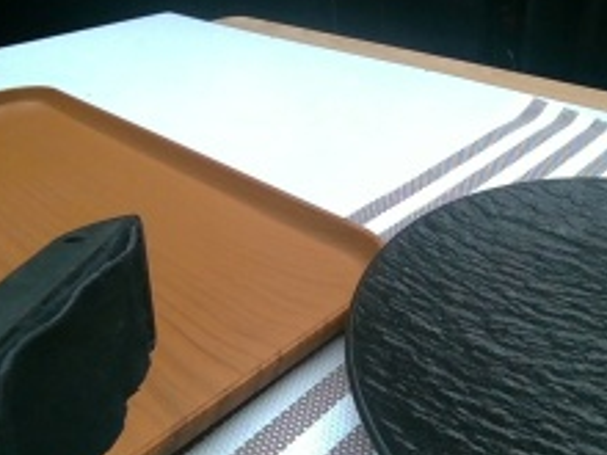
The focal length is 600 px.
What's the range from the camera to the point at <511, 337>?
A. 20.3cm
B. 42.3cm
A
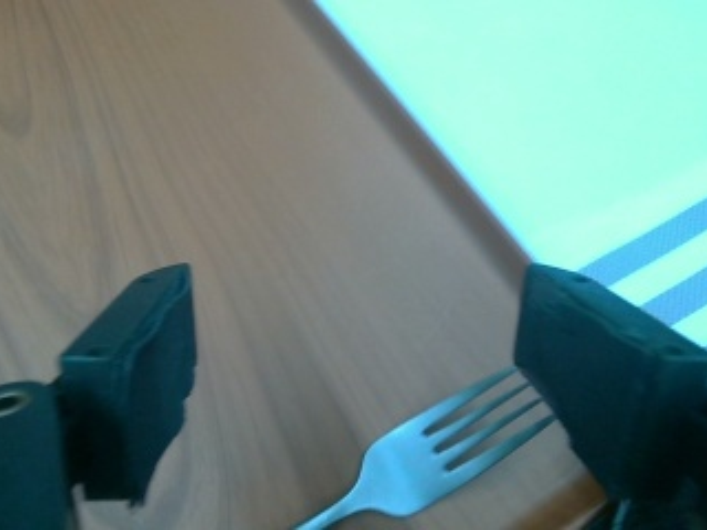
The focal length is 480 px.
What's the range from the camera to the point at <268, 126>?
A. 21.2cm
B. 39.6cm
A
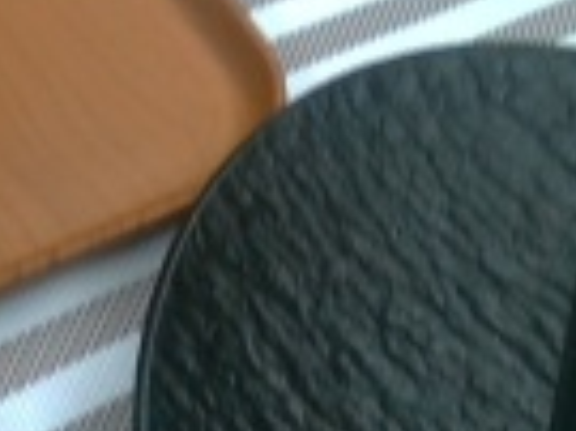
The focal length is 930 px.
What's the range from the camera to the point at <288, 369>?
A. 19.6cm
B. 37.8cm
A
